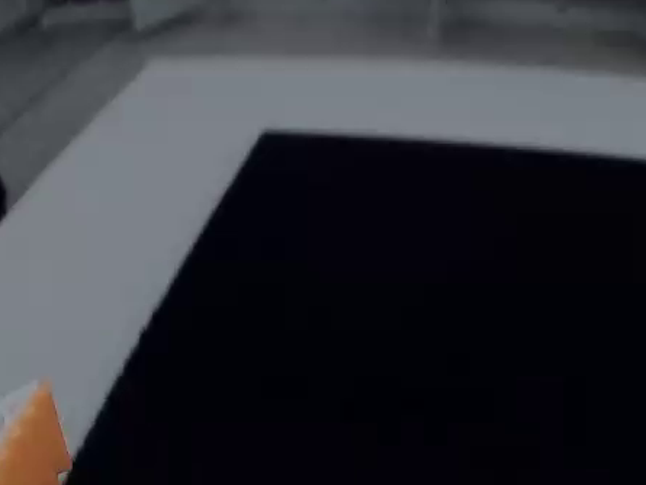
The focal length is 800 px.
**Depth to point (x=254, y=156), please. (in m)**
0.735 m

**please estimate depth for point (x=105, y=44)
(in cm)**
333.3 cm

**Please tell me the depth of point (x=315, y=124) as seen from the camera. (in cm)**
81.7 cm

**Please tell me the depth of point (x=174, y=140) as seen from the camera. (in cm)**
80.7 cm

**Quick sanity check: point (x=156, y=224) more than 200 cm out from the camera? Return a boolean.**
false

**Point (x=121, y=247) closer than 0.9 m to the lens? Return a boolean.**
true

